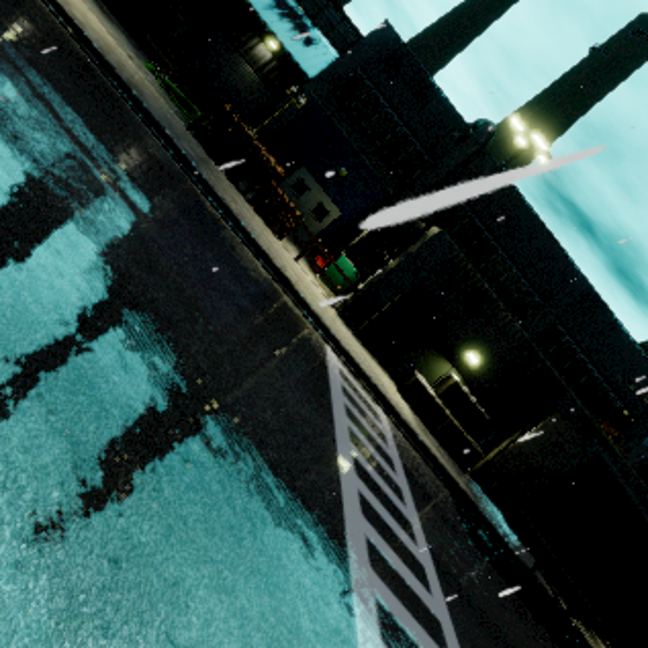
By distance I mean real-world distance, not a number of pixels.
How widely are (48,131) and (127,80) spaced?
32.4 feet

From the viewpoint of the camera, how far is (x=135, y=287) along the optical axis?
29.8ft

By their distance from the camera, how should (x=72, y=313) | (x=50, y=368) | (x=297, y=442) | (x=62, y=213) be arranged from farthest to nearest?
(x=297, y=442) > (x=62, y=213) > (x=72, y=313) > (x=50, y=368)

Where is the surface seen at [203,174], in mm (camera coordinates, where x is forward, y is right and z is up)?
(19098, -3561, 4527)

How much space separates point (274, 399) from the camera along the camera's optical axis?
37.0 feet

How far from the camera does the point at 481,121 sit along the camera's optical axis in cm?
3053

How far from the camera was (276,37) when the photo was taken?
100 feet

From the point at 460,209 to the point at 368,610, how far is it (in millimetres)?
25568

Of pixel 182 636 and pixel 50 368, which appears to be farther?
pixel 50 368

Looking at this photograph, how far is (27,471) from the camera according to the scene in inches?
194

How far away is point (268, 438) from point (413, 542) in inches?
185

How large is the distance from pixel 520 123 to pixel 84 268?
62.7 feet

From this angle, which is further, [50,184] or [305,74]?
[305,74]

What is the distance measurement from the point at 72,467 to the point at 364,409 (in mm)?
12856

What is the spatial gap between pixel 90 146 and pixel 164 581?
8.67 metres

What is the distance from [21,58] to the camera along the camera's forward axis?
11627 mm

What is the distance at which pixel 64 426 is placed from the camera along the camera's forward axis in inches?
222

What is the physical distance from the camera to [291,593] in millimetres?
7262

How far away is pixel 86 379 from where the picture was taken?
641 centimetres

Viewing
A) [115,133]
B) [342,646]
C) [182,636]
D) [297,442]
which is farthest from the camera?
[115,133]

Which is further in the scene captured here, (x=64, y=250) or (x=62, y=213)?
(x=62, y=213)

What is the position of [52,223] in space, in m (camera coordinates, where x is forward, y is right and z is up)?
(8.01, -3.27, 1.28)

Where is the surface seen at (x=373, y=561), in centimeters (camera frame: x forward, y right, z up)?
(1021, 74, -327)
